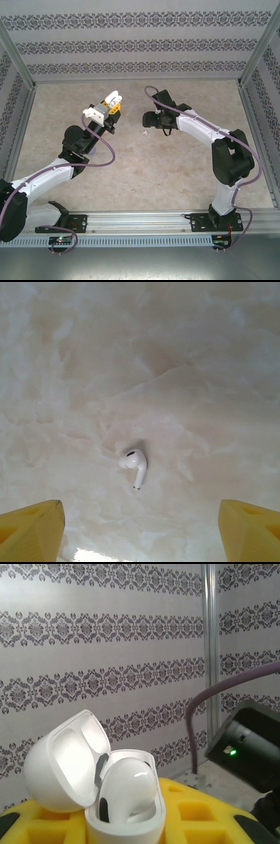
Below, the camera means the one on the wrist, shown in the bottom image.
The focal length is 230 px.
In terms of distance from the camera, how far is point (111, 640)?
0.60 meters

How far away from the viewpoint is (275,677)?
69.0cm

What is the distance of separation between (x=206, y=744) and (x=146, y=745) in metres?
0.30

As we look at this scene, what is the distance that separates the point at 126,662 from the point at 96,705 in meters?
0.15

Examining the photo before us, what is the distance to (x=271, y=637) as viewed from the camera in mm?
675

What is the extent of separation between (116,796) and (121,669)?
0.58 meters

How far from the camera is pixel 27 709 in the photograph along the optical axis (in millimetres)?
484

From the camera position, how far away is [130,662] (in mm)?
639

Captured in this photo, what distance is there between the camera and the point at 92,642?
1.851 ft

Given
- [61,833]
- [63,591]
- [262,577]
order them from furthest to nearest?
[262,577] → [63,591] → [61,833]

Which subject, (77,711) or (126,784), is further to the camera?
(77,711)

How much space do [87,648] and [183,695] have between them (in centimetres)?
37.1

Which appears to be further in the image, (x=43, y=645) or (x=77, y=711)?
(x=77, y=711)

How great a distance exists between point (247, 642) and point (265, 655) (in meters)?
0.07

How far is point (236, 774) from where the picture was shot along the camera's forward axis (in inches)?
8.27

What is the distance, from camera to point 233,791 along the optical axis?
2.134ft

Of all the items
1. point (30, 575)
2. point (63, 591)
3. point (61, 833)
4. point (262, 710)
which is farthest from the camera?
point (63, 591)

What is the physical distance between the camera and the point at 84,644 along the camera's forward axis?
552 millimetres

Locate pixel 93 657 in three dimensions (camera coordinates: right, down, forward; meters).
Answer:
(-0.118, -0.117, 0.569)

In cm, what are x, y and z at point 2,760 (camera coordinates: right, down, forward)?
(-28.9, 12.0, 46.2)

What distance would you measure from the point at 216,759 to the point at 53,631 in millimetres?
446

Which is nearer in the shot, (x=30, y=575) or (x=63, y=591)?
(x=30, y=575)

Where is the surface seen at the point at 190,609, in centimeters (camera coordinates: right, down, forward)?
(16.4, -31.1, 76.4)
